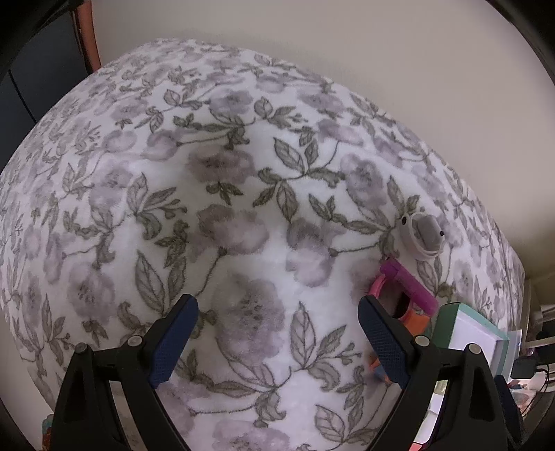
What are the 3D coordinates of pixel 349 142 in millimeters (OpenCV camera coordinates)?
(96, -126, 249)

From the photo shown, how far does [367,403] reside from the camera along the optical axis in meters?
0.15

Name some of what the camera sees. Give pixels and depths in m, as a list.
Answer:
- flowered blanket (242,215): 0.194 m

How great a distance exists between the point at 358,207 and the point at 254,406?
22.0 centimetres

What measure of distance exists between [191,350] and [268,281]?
0.292 feet

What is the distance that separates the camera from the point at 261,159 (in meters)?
0.22

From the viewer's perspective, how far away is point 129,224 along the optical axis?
0.17 meters

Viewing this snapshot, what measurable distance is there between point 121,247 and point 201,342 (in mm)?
117

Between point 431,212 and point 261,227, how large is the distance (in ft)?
0.76

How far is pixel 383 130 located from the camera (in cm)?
27.6

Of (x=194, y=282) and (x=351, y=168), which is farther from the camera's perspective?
(x=351, y=168)

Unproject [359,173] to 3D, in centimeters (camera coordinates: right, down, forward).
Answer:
(9.8, -7.7, 23.3)

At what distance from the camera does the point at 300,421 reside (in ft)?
0.45

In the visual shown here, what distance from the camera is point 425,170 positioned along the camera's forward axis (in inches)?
10.29

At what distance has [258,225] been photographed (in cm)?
19.3

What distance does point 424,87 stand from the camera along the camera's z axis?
0.23m

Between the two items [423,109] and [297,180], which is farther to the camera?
[423,109]
